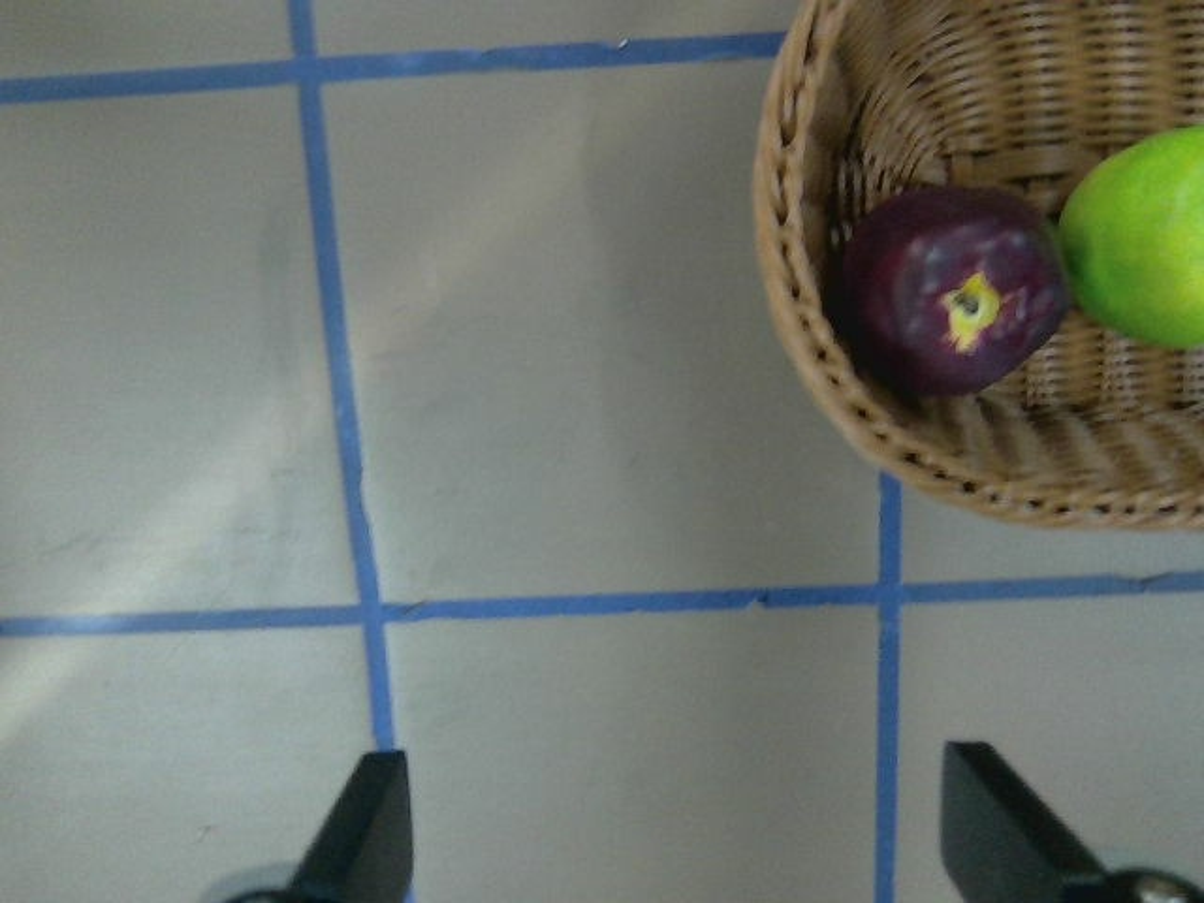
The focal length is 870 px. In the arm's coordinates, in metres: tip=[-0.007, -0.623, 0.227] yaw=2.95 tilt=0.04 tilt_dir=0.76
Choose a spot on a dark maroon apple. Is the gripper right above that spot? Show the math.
Dark maroon apple: pixel (954, 281)
Where the gripper would land: (648, 516)
Error right in the image ~ 0.102 m
Error up in the image ~ 0.096 m
Image right, in the arm's axes = (cos(yaw), sin(yaw)) = (cos(2.95), sin(2.95)) = (-0.982, 0.190)
Image up, in the arm's axes = (-sin(yaw), cos(yaw)) = (-0.190, -0.982)
Move = error right * image right + error up * image up = 0.102 * (-0.982, 0.190) + 0.096 * (-0.190, -0.982) = (-0.118, -0.075) m
New position = tip + move = (-0.007, -0.623) + (-0.118, -0.075) = (-0.125, -0.698) m
Distance to move = sqrt((-0.118)**2 + (-0.075)**2) = 0.140 m
Lined up (within 0.02 m)? 0.140 >= 0.02, so no
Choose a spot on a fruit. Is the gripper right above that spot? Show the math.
Fruit: pixel (1131, 224)
Where the gripper would land: (648, 516)
Error right in the image ~ 0.166 m
Error up in the image ~ 0.116 m
Image right, in the arm's axes = (cos(yaw), sin(yaw)) = (cos(2.95), sin(2.95)) = (-0.982, 0.190)
Image up, in the arm's axes = (-sin(yaw), cos(yaw)) = (-0.190, -0.982)
Move = error right * image right + error up * image up = 0.166 * (-0.982, 0.190) + 0.116 * (-0.190, -0.982) = (-0.185, -0.082) m
New position = tip + move = (-0.007, -0.623) + (-0.185, -0.082) = (-0.192, -0.705) m
Distance to move = sqrt((-0.185)**2 + (-0.082)**2) = 0.202 m
Lined up (within 0.02 m)? 0.202 >= 0.02, so no
